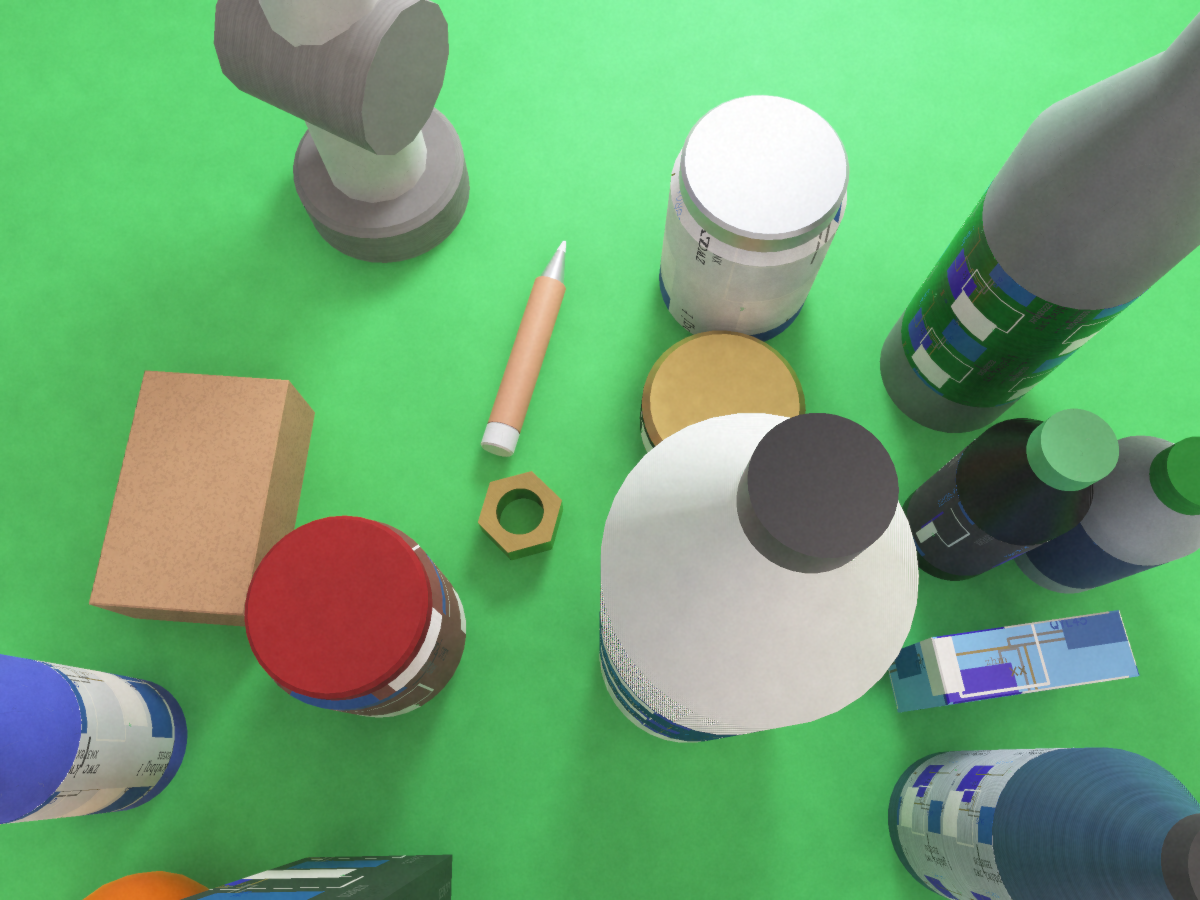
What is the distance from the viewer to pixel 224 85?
1.940 feet

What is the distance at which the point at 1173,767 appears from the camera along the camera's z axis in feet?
1.533

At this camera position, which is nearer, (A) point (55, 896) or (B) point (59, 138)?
(A) point (55, 896)

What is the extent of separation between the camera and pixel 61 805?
38.2cm

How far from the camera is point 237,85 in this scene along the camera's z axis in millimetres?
456

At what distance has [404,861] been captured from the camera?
1.395 feet

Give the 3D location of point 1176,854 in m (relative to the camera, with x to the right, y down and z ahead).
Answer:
(0.159, 0.111, 0.262)

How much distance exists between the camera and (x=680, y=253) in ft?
1.552

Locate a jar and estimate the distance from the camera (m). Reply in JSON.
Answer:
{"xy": [751, 215], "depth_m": 0.430}

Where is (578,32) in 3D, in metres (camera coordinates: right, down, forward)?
(-0.014, -0.266, 0.604)

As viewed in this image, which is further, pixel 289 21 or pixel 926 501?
pixel 926 501

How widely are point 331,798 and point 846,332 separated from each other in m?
0.368

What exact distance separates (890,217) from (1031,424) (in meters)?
0.209

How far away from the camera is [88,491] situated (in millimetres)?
510

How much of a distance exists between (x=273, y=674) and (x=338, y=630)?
0.099 ft

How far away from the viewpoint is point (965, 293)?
0.416m

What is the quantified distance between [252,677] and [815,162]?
372mm

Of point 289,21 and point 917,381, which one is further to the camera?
point 917,381
